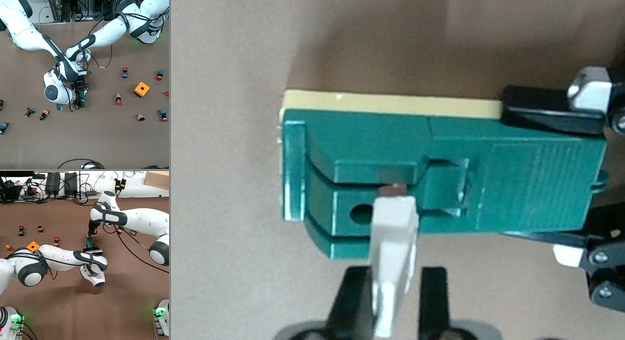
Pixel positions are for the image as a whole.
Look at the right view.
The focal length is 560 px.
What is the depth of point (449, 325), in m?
0.128
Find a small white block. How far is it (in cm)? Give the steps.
Location: (393, 261)
Edge pixels: (389, 336), (395, 195)
Apparent size = sqrt((395 - 389)^2 + (336 - 195)^2) = 141 px
True size: about 3.9 cm
Distance = focal length * true size / apparent size = 560 * 3.9 / 141 = 15.5 cm
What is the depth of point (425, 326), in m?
0.126
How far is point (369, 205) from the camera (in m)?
0.190
